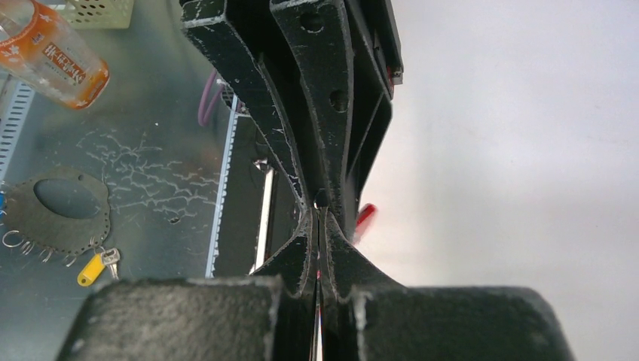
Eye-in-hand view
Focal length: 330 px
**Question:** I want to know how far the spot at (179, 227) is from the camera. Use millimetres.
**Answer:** about 473 millimetres

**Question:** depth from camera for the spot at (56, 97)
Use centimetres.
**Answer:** about 47.8 centimetres

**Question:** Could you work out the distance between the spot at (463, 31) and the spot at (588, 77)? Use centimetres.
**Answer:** about 23.0 centimetres

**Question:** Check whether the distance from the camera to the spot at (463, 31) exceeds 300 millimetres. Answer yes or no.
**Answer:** yes

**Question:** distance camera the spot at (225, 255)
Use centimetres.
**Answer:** about 46.2 centimetres

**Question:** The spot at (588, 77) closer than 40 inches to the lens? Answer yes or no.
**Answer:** yes

